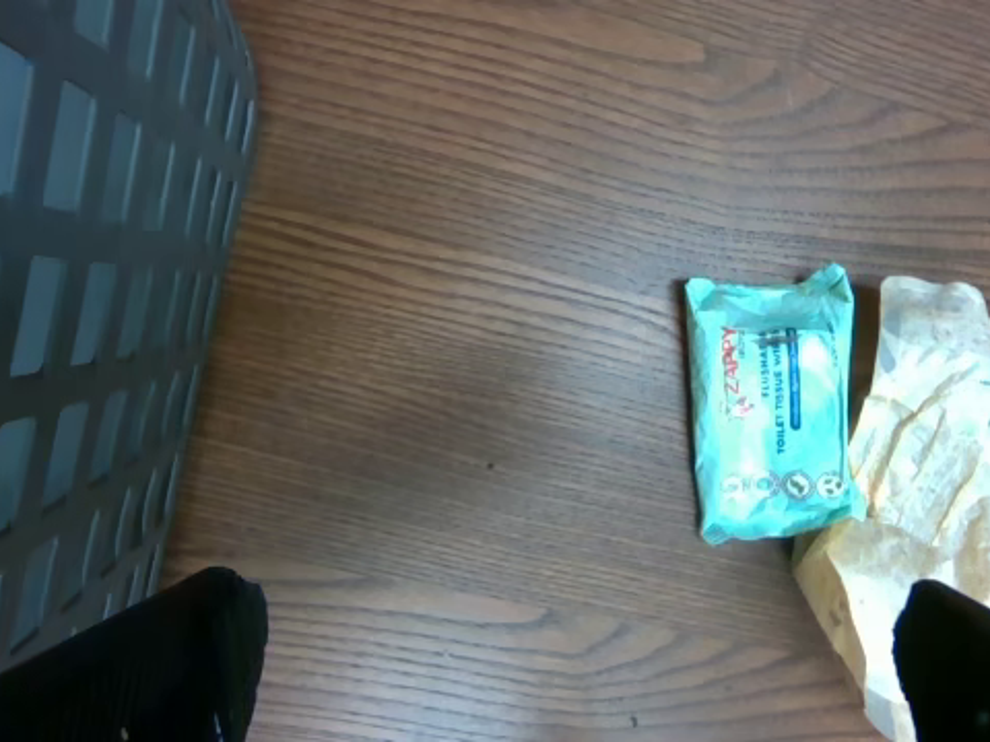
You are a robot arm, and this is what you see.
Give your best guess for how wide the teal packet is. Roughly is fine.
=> approximately 69 millimetres
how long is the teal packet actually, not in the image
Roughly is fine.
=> approximately 118 millimetres
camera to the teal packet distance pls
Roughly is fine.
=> approximately 306 millimetres
